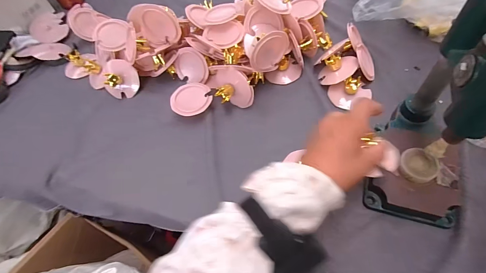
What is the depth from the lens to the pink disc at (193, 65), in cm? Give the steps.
Edge pixels: (191, 47), (191, 83)
Physical span across the line of sight ≈ 7.2 cm
Span in the image = 83 − 47 = 36 px
Focal length ≈ 260 px
Depth = focal length × physical span ÷ span in the image = 260 × 7.2 ÷ 36 = 52.0 cm
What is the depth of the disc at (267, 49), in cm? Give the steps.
Edge pixels: (284, 31), (255, 71)
Physical span across the line of sight ≈ 8.6 cm
Span in the image = √((284 − 255)² + (71 − 31)²) = 49 px
Depth = focal length × physical span ÷ span in the image = 260 × 8.6 ÷ 49 = 45.6 cm
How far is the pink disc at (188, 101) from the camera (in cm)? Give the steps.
Edge pixels: (169, 99), (212, 99)
Physical span across the line of sight ≈ 7.9 cm
Span in the image = 212 − 169 = 43 px
Depth = focal length × physical span ÷ span in the image = 260 × 7.9 ÷ 43 = 47.8 cm
